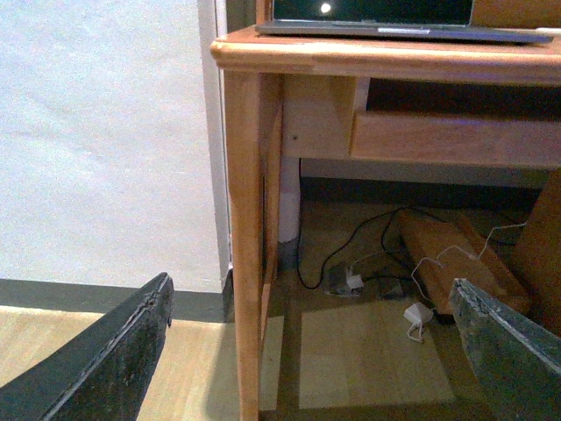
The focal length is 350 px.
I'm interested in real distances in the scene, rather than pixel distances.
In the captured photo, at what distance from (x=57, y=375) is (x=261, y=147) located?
35.7cm

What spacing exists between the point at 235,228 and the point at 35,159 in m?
0.55

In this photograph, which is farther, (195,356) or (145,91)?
(195,356)

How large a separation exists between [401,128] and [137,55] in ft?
1.61

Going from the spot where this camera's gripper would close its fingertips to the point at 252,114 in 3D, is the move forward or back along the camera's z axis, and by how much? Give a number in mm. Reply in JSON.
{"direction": "forward", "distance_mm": 262}

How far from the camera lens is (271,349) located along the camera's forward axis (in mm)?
944

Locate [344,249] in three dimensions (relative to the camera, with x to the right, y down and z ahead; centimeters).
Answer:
(24.1, 12.6, 130.4)

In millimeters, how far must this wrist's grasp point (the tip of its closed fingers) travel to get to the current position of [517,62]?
328

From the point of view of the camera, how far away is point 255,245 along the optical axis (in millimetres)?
463

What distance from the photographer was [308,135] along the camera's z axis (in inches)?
30.17

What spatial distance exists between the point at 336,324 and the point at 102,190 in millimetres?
715

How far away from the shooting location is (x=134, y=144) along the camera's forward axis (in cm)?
69.5

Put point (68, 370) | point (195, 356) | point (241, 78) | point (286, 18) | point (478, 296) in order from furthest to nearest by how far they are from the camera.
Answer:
1. point (195, 356)
2. point (286, 18)
3. point (241, 78)
4. point (478, 296)
5. point (68, 370)

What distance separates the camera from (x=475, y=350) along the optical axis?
0.295 feet

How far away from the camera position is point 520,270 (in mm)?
1082

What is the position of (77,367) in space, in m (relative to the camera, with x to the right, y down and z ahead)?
(-0.038, 0.028, 0.064)

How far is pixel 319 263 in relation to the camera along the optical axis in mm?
1234

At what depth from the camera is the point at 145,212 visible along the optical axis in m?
0.78

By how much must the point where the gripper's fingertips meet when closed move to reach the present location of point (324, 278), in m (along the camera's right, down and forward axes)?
(0.140, 0.188, 1.064)

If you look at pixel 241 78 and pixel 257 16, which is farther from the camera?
pixel 257 16

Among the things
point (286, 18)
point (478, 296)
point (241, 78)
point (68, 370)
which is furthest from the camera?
point (286, 18)

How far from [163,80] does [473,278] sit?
38.74 inches

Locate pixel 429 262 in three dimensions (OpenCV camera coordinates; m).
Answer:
(0.477, 0.151, 1.115)

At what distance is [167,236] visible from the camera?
2.666ft

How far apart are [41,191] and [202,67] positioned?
1.526 ft

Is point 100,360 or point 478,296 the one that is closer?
point 100,360

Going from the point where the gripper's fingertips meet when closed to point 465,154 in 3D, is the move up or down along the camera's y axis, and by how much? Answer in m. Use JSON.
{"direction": "up", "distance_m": 0.085}
